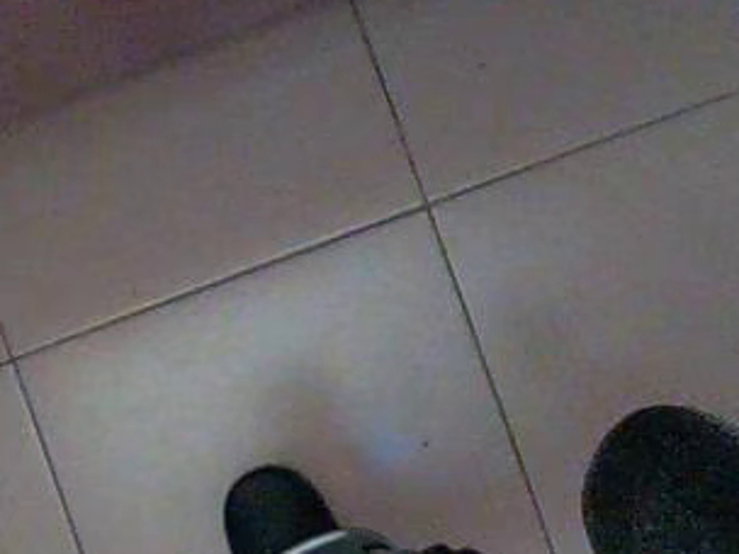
The floor tiles located at (606, 227) lies at roughly 0.661 m from the camera.
Looking through the camera, the point at (314, 173) is about 0.651 m away.
From the lens, the point at (74, 76) is about 0.562 m away.
The z-distance from the camera to the point at (147, 266) is 0.639 m.
